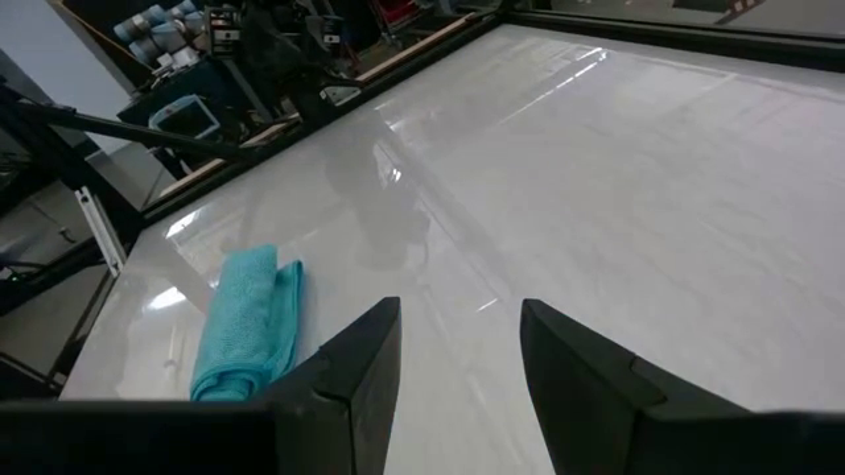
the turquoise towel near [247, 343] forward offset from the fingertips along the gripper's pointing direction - 0.170 metres
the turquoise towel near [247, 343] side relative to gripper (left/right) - Left
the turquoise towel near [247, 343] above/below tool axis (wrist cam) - Down by 0.125 metres
